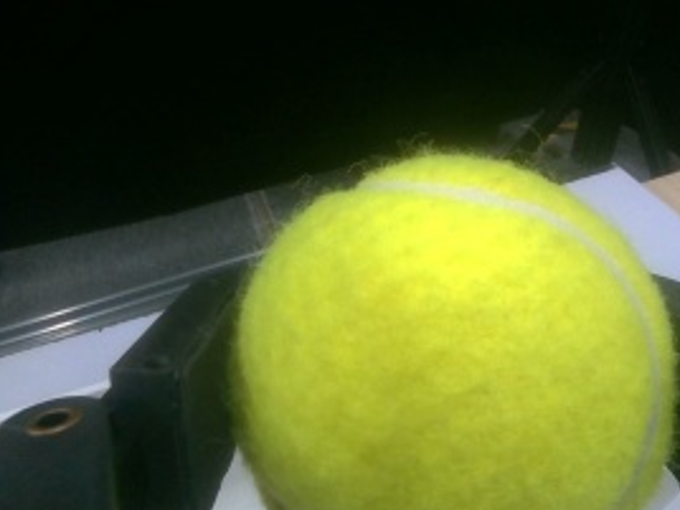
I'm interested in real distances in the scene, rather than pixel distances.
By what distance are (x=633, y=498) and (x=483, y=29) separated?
1.216 m

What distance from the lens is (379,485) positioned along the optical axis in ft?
0.223

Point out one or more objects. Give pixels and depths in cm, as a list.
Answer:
- ball [457,366]: 6.5 cm

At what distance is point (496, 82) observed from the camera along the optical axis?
1.260 metres

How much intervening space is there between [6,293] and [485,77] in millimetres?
1171

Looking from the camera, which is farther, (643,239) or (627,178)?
(627,178)

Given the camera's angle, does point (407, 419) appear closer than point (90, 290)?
Yes

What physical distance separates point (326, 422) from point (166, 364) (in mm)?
21

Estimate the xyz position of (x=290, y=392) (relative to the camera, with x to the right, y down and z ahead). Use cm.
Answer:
(-0.6, 1.8, 7.3)

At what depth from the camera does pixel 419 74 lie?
1.185 meters

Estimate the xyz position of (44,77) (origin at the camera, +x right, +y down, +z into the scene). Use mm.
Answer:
(-487, -295, 957)

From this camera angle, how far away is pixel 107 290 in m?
1.247

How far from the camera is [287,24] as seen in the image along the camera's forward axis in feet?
3.317

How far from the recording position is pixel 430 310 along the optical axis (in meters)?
0.066

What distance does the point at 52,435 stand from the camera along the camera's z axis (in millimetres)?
64

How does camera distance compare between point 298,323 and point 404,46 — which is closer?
point 298,323

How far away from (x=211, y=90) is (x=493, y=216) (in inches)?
42.23

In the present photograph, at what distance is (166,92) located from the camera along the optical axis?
104.1 centimetres
